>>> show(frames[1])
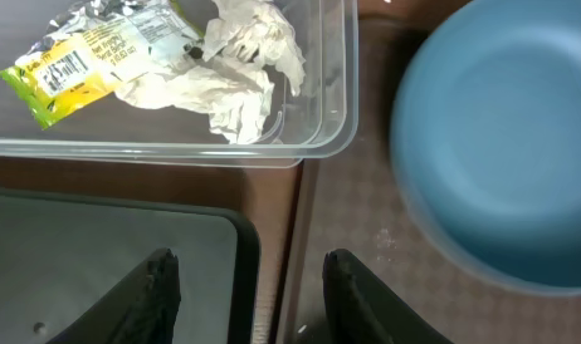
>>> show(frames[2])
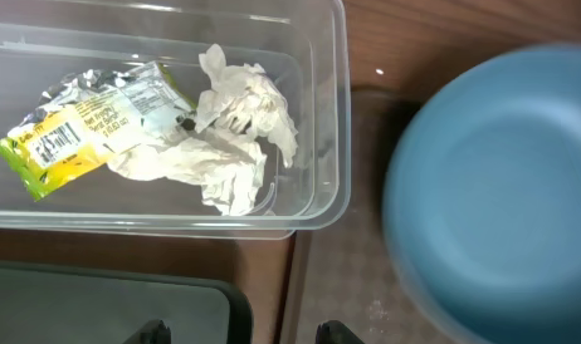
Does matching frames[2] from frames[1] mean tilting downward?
no

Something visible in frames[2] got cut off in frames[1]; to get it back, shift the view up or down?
up

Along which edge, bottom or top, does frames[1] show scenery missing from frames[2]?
bottom

